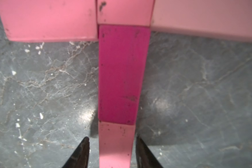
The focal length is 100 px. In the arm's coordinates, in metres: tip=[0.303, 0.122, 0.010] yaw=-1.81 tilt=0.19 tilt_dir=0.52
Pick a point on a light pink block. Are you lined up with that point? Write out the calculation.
Light pink block: at (115, 146)
Going straight down, the gripper lands at: (114, 141)
Error right in the picture: about 0.002 m
Error up in the picture: about 0.009 m (as if seen from straight overhead; perspective puts the point's pixel below the landing spot)
Picture right, in the arm's axes = (cos(yaw), sin(yaw)) = (cos(-1.81), sin(-1.81)) = (-0.237, -0.972)
Picture up, in the arm's axes = (-sin(yaw), cos(yaw)) = (0.972, -0.237)
Move = error right * picture right + error up * picture up = 0.002 * (-0.237, -0.972) + 0.009 * (0.972, -0.237) = (0.008, -0.004) m
Goal = tip + move = (0.303, 0.122) + (0.008, -0.004) = (0.311, 0.118) m
Length of the move = sqrt(0.008^2 + (-0.004)^2) = 0.009 m
Lined up (within 0.02 m)? 0.009 < 0.02, so yes
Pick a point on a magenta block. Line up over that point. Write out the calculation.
Magenta block: at (121, 74)
Going straight down, the gripper lands at: (114, 141)
Error right in the picture: about 0.006 m
Error up in the picture: about 0.065 m
Picture right, in the arm's axes = (cos(yaw), sin(yaw)) = (cos(-1.81), sin(-1.81)) = (-0.237, -0.972)
Picture up, in the arm's axes = (-sin(yaw), cos(yaw)) = (0.972, -0.237)
Move = error right * picture right + error up * picture up = 0.006 * (-0.237, -0.972) + 0.065 * (0.972, -0.237) = (0.062, -0.021) m
Goal = tip + move = (0.303, 0.122) + (0.062, -0.021) = (0.365, 0.101) m
Length of the move = sqrt(0.062^2 + (-0.021)^2) = 0.065 m
Lined up to begin with (within 0.02 m)? 0.065 >= 0.02, so no
